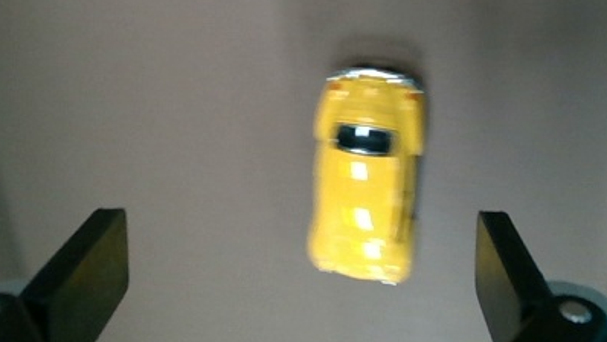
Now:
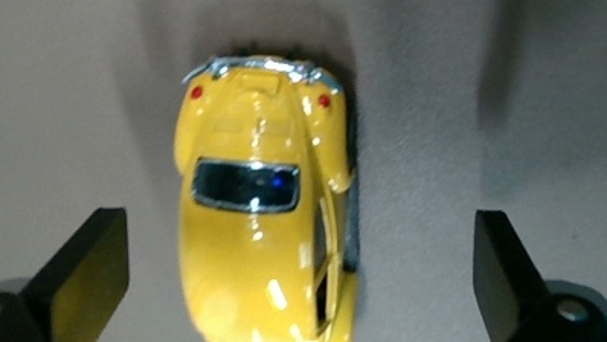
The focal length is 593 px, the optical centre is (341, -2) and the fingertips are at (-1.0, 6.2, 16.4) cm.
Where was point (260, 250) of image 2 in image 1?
[370, 177]
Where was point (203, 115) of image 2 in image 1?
[341, 99]
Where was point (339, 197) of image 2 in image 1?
[415, 158]
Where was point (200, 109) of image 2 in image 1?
[340, 96]
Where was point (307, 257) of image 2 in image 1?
[397, 187]
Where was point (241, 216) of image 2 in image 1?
[360, 156]
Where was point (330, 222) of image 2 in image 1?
[409, 172]
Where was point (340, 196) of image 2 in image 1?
[416, 157]
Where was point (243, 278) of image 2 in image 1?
[359, 195]
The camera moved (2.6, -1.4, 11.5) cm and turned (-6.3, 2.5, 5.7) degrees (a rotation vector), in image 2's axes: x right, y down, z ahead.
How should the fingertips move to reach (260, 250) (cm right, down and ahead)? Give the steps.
Match in image 1: (370, 177)
Lens distortion: small
Without the rotation = (370, 177) rotated by (6.3, -2.5, -5.7) degrees = (358, 105)
Parallax in y = 105 − 250 = -145 px
Pixels from centre = 105 − (-2) = 107 px
Depth = (focal length × move down − pixels from centre × move ahead) / parallax = (593 × (-1.4) − 107 × 11.5) / (-145) = (-830.2 − 1230.5) / (-145) = -2060.7 / (-145) = 14.2 cm
Right of the camera = (x − centre x) × depth / focal length = (260 − 341) × 14.2 / 593 = -1.9 cm
Down from the camera = (y − centre y) × depth / focal length = (250 − (-2)) × 14.2 / 593 = 6.0 cm
From the fingertips = (right, down, depth) − fingertips = (-1.9, 6.0, 14.2) − (-1.0, 6.2, 16.4) = (-0.9, -0.2, -2.2) cm
Is that point where the fingertips would close? yes
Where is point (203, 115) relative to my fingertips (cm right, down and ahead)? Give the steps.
Match in image 1: (341, 99)
Lens distortion: small
Without the rotation = (341, 99) rotated by (6.3, -2.5, -5.7) degrees = (322, 34)
Parallax in x = 322 − 203 = 119 px
Pixels from centre = 322 − 341 = -19 px
Depth = (focal length × move right − pixels from centre × move ahead) / parallax = (593 × 2.6 − (-19) × 11.5) / 119 = (1541.8 − (-218.5)) / 119 = 1760.3 / 119 = 14.8 cm
Right of the camera = (x − centre x) × depth / focal length = (203 − 341) × 14.8 / 593 = -3.4 cm
Down from the camera = (y − centre y) × depth / focal length = (115 − (-2)) × 14.8 / 593 = 2.9 cm
From the fingertips = (right, down, depth) − fingertips = (-3.4, 2.9, 14.8) − (-1.0, 6.2, 16.4) = (-2.4, -3.3, -1.6) cm
Is that point where the fingertips would close? no
